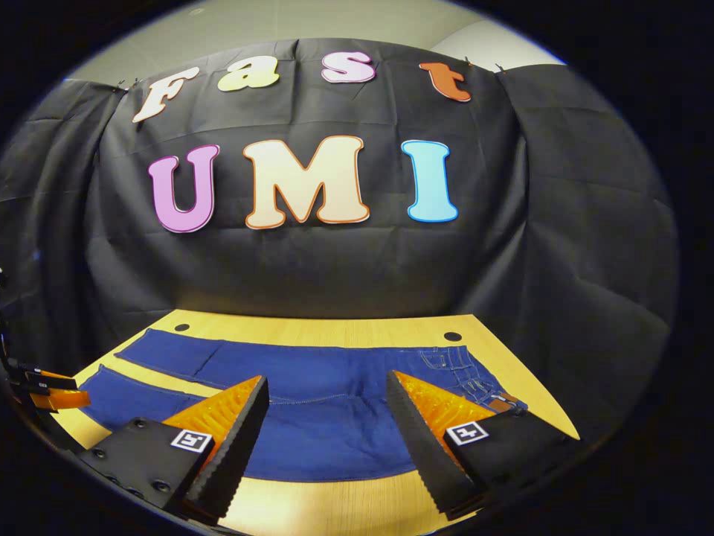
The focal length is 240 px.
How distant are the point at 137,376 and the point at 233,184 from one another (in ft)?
2.05

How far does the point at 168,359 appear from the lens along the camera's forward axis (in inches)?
15.05

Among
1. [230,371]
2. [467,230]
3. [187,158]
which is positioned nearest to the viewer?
[230,371]

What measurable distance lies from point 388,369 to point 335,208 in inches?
19.17

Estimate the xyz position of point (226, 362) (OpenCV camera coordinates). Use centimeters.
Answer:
(-27.9, 23.5, 42.6)

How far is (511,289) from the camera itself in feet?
2.72

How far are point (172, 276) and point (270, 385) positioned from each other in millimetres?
541

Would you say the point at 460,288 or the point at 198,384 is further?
the point at 460,288

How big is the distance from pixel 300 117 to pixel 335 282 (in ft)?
1.94

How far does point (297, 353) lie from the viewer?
492mm

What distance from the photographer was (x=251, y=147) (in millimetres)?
554

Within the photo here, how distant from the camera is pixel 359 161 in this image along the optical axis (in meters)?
0.63

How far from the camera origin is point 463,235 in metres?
0.73

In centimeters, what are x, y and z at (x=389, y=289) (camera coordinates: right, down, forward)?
(10.3, 7.5, 74.3)

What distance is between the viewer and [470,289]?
0.81 m

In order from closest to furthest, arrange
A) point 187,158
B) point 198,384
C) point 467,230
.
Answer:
point 198,384 → point 187,158 → point 467,230

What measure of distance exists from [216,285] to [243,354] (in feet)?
1.03

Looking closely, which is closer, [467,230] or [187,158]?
[187,158]

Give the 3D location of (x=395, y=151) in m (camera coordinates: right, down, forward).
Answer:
(0.127, -0.397, 0.638)

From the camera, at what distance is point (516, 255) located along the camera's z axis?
0.80m

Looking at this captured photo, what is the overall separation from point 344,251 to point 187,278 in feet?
1.69

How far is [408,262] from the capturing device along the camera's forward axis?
72.4 cm
